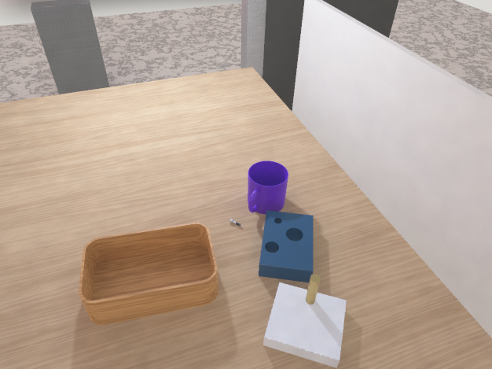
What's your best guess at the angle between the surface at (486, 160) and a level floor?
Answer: about 90°
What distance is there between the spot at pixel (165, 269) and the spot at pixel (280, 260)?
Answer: about 8.6 inches
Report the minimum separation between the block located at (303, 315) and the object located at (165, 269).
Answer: about 4.0 inches
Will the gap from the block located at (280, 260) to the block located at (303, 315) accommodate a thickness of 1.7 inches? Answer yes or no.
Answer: no
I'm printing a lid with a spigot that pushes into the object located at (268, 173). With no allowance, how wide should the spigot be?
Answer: about 3.3 inches
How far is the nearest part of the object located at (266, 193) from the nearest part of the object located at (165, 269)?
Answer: about 4.3 inches
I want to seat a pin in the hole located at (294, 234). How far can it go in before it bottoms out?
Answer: about 0.6 inches
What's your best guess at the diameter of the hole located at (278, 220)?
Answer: about 0.6 inches
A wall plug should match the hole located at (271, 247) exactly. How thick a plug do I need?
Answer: about 1.1 inches
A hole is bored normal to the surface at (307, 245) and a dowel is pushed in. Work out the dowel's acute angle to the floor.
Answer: about 90°
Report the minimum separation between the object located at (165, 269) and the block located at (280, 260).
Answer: about 3.1 inches
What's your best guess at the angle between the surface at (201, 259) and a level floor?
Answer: about 0°
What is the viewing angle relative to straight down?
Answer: about 49°
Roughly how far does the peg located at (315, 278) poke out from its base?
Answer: about 2.5 inches
